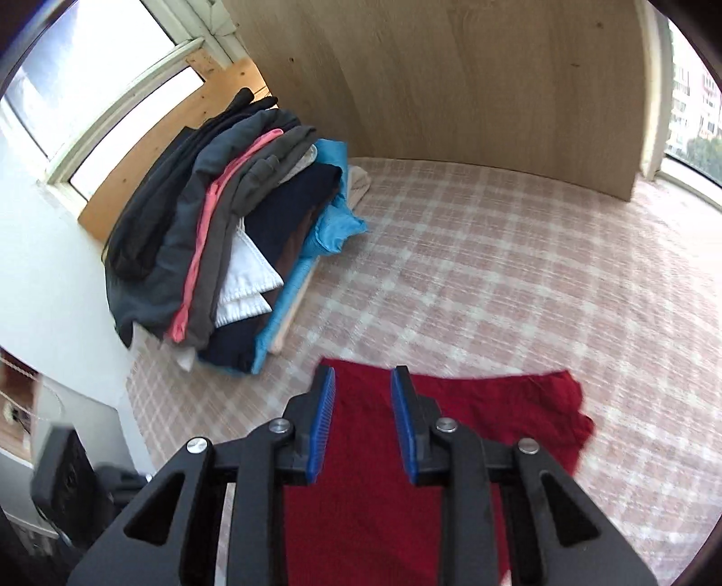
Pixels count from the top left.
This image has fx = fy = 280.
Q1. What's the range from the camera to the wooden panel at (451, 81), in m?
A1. I'd estimate 0.221 metres.

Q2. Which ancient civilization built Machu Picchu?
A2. The Inca

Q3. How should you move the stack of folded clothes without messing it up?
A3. Support it from underneath and keep it level

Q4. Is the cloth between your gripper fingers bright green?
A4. No, the cloth between my gripper fingers is dark red.

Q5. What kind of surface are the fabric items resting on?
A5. A checkered cloth-covered surface

